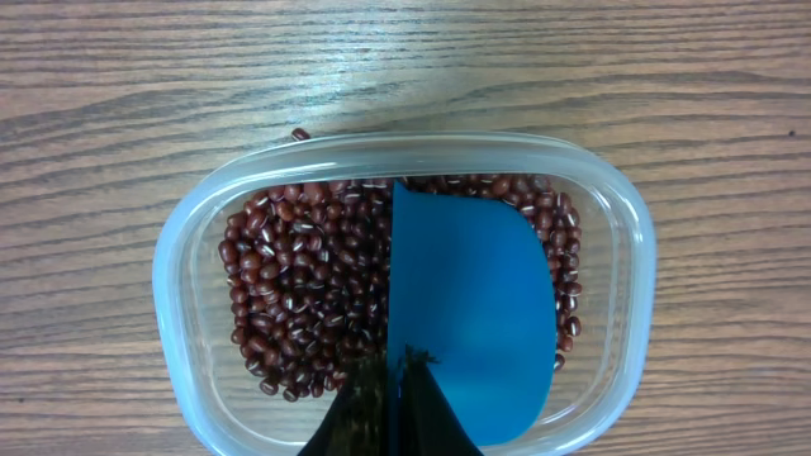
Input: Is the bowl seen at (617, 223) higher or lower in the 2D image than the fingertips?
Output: Higher
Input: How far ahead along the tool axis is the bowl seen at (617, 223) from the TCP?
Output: Around 2.0 in
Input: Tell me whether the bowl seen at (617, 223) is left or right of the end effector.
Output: Right
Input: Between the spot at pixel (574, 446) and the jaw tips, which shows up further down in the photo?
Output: The spot at pixel (574, 446)
